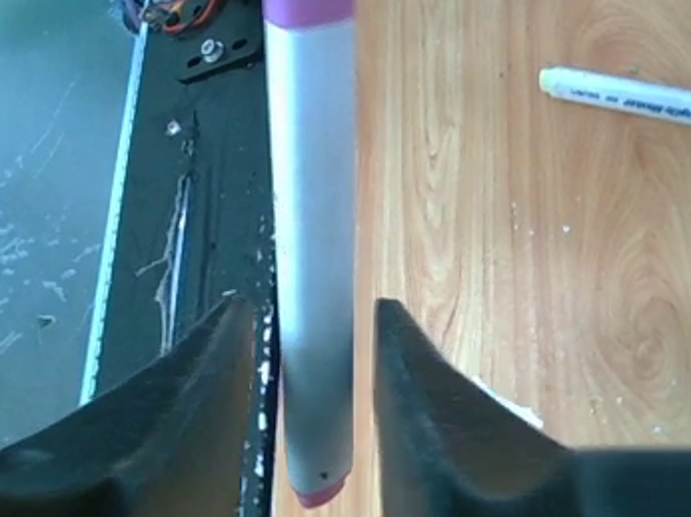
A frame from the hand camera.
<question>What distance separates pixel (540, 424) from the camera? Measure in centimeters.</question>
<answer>29.5 centimeters</answer>
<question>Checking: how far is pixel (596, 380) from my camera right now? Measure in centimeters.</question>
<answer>28.8 centimeters</answer>
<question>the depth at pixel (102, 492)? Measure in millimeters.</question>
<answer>59 millimeters</answer>
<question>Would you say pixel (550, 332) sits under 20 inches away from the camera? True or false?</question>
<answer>true</answer>
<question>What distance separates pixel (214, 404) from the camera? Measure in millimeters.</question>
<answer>101 millimeters</answer>
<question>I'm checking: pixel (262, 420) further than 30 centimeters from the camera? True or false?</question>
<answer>true</answer>
